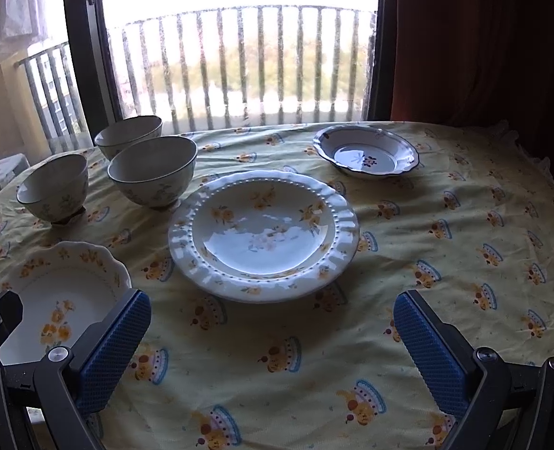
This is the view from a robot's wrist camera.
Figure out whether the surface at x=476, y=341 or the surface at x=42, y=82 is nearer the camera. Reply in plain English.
Of the surface at x=42, y=82 and the surface at x=476, y=341, the shallower in depth is the surface at x=476, y=341.
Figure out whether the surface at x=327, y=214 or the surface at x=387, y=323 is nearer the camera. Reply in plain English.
Of the surface at x=387, y=323 and the surface at x=327, y=214, the shallower in depth is the surface at x=387, y=323.
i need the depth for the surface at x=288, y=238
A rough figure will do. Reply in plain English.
The camera depth at the surface at x=288, y=238 is 33 cm.
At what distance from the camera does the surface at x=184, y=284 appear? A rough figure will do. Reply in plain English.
Looking through the camera, the surface at x=184, y=284 is about 29 cm away.
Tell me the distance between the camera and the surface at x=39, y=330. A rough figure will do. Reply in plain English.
From the lens, the surface at x=39, y=330 is about 22 cm away.
